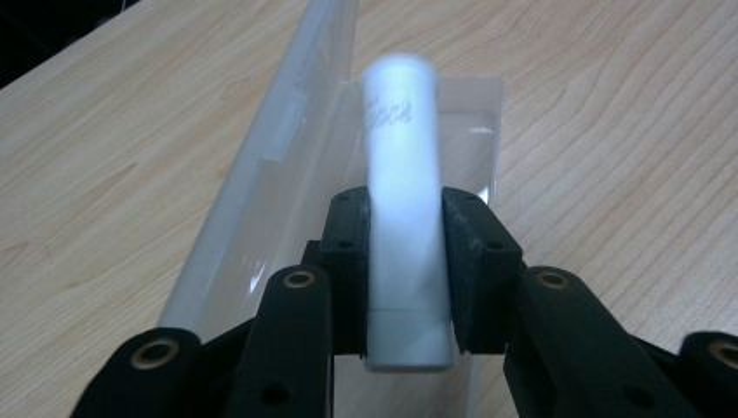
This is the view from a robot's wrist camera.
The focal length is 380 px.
**At which pixel can you see the white tube, and how far away, in m?**
[401, 190], 0.10 metres

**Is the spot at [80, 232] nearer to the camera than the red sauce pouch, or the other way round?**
not in this picture

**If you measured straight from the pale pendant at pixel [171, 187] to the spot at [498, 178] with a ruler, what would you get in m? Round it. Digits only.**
not in frame

